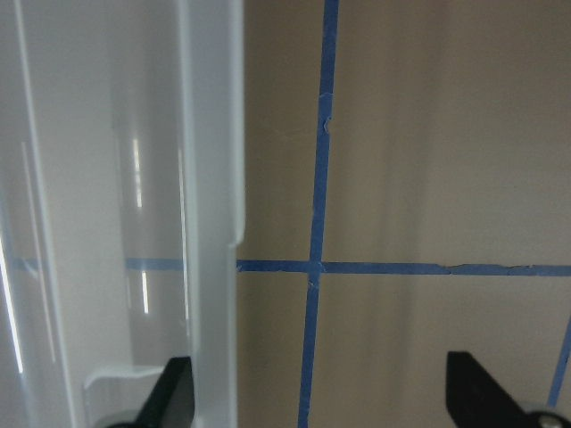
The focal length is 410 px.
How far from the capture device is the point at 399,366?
375 millimetres

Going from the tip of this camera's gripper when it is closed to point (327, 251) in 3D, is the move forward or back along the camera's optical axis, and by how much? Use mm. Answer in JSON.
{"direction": "forward", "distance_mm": 178}

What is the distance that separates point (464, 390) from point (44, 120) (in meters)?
0.307

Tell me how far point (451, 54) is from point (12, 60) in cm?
30.8

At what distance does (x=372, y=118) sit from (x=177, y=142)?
0.146m

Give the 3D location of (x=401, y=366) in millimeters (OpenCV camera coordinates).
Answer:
(104, 139, 376)

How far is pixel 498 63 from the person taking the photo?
12.01 inches

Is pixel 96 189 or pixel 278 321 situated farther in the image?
pixel 278 321

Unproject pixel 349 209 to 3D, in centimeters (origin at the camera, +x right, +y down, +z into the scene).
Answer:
(4.9, -0.3, 33.0)

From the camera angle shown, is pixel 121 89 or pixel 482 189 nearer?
pixel 121 89

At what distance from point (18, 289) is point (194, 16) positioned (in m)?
0.251

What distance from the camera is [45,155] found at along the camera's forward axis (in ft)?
0.990

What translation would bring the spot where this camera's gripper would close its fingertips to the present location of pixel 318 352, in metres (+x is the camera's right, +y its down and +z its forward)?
(0.016, 0.064, 0.205)

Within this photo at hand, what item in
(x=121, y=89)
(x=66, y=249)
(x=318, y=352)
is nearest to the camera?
(x=121, y=89)

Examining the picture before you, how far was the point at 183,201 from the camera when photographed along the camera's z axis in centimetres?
31.9

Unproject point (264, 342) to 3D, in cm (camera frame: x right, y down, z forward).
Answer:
(-2.0, 11.1, 35.9)

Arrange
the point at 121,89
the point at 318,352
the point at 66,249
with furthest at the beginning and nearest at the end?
the point at 318,352, the point at 66,249, the point at 121,89

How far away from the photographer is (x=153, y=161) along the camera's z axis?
30.9 cm

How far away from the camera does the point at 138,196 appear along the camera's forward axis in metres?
0.315

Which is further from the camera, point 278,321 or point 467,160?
point 278,321

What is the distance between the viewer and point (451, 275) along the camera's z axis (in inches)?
13.88

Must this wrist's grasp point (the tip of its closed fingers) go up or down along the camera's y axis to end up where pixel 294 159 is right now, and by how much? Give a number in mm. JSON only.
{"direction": "up", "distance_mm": 99}

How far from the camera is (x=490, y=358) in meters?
0.380

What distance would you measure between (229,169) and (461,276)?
0.215 m

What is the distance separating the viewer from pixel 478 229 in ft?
1.123

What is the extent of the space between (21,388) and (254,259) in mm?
232

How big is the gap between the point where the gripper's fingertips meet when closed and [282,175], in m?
0.181
